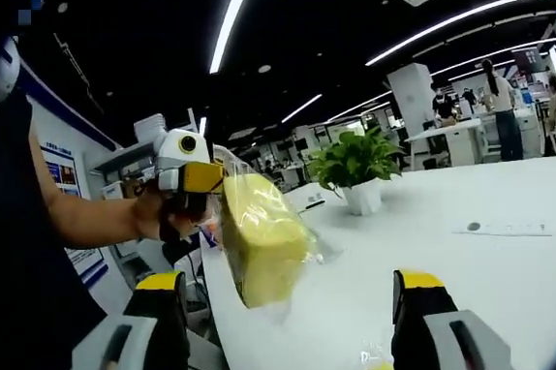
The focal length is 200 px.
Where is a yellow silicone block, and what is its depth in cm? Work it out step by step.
Pixel: (272, 238)
Opposite edges: (236, 240), (309, 239)
Size in pixels = √((309 - 236)² + (240 - 239)²) = 73 px
Physical size ≈ 4.2 cm
Depth = focal length × physical size / size in pixels = 200 × 4.2 / 73 = 11.5 cm
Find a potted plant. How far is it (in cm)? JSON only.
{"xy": [354, 164], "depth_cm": 67.1}
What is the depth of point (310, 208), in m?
1.121
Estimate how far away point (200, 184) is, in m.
0.166
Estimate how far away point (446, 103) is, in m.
2.905
